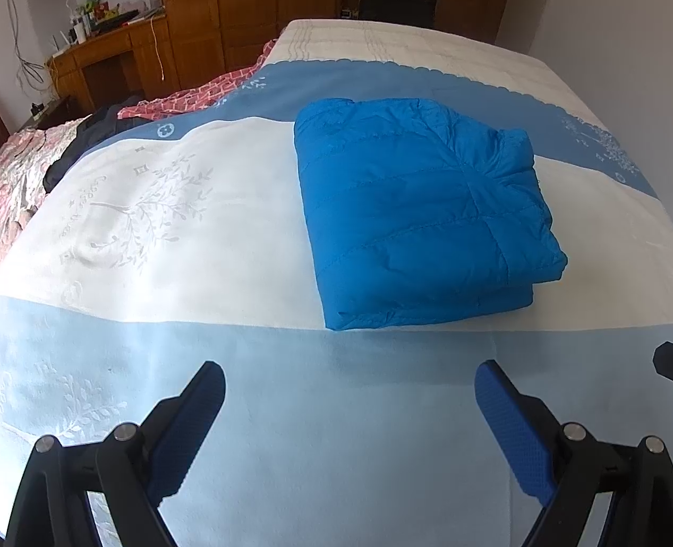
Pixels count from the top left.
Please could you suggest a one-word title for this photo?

Folded

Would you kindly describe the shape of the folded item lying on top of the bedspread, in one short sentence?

It is roughly rectangular, with soft, puffy edges.

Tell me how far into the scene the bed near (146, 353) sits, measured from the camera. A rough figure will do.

276 mm

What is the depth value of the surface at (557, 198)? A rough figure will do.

426 mm

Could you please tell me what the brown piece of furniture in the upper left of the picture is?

A wooden desk

